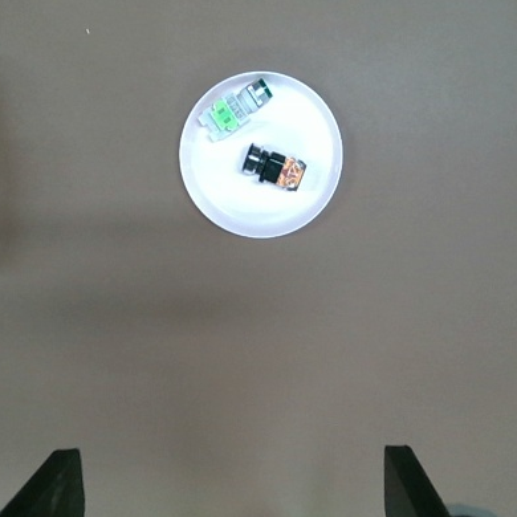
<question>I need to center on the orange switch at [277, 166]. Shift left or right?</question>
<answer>right</answer>
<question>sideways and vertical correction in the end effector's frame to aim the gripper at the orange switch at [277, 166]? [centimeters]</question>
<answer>2.7cm to the right and 12.7cm up</answer>
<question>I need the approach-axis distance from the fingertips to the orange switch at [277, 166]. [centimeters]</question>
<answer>42.6cm</answer>
